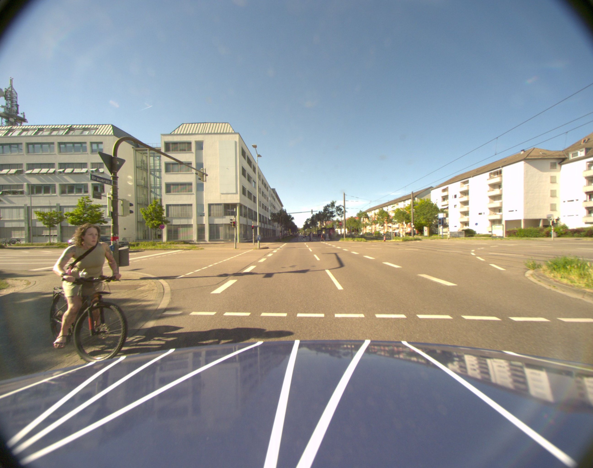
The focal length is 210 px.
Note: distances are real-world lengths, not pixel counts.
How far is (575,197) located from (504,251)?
140 feet

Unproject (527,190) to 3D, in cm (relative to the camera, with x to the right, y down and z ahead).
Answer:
(4407, -881, 3989)

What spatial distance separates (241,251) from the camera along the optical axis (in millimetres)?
19114

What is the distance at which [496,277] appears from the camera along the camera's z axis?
6777 mm

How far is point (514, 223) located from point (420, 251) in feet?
150

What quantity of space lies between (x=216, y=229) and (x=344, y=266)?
30.8 m

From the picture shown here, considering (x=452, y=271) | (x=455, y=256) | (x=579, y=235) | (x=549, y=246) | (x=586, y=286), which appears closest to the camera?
(x=586, y=286)

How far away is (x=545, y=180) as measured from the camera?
3987 centimetres

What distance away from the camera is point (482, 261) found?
10.2m

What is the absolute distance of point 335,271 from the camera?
8.68 metres

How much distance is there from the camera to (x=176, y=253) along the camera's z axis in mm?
19144

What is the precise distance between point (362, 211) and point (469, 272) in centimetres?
5742

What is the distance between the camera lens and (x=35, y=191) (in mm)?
36203

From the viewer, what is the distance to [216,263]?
12.1 m

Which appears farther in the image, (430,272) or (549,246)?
(549,246)

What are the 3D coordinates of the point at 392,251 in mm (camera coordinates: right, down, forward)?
(7651, 1204, 16795)

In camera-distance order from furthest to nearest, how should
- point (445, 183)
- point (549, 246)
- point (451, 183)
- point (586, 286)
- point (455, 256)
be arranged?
point (445, 183) > point (451, 183) > point (549, 246) > point (455, 256) > point (586, 286)

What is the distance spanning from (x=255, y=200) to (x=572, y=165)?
6126 cm

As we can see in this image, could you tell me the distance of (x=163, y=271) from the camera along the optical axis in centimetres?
1012

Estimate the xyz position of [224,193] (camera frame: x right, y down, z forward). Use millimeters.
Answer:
(-12503, -7287, 35471)

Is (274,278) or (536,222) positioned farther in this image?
(536,222)

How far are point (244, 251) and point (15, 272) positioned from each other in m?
12.7
